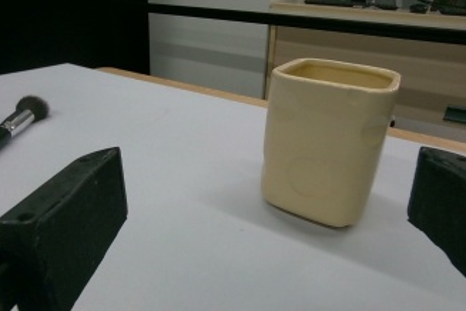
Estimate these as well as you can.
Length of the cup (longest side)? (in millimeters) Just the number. 127
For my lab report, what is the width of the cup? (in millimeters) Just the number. 77
